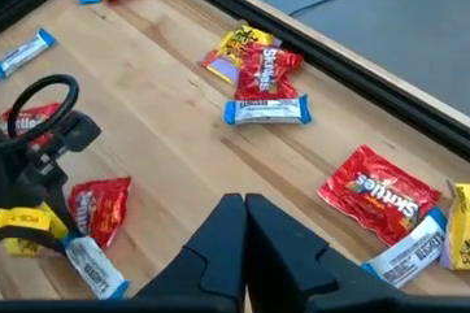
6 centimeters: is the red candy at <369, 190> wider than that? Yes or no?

Yes.

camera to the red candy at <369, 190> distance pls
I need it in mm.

It's 383 millimeters away.

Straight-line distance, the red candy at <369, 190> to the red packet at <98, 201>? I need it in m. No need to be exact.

It comes to 0.27 meters.

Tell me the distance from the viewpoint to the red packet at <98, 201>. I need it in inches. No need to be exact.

Around 17 inches.

